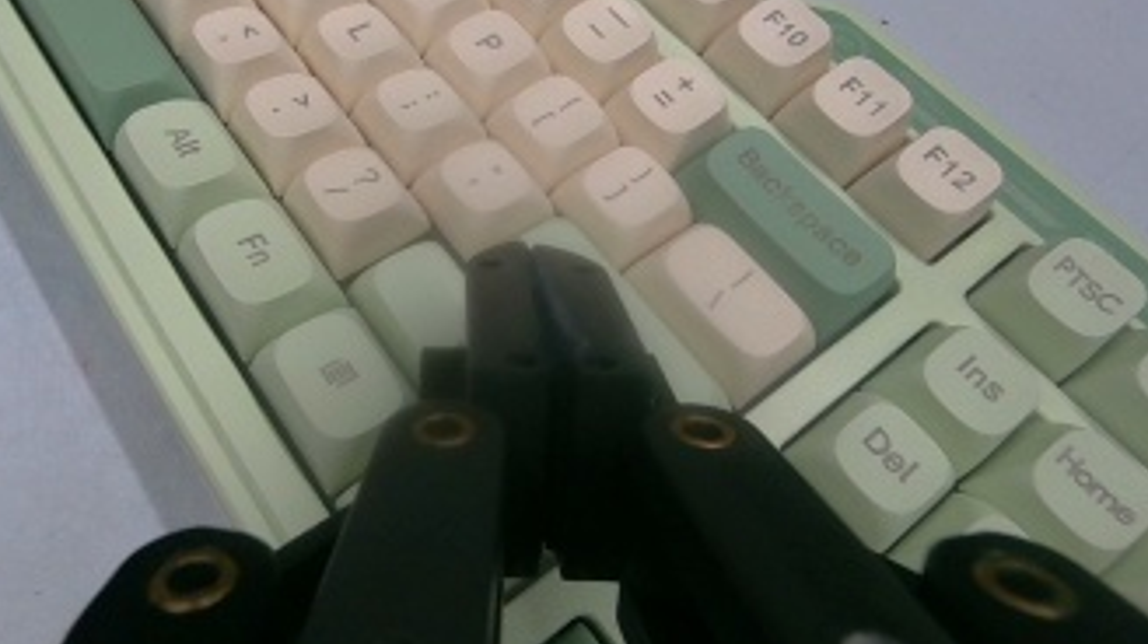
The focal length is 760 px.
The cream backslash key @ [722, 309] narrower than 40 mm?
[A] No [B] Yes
B
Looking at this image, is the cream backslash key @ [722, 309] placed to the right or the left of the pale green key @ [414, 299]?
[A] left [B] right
B
